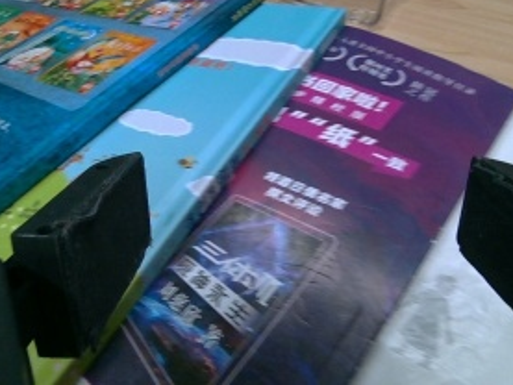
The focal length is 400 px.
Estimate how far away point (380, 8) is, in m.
0.292
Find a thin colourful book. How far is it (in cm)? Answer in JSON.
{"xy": [263, 310], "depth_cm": 12.2}
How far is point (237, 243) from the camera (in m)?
0.137
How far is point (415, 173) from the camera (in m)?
0.156
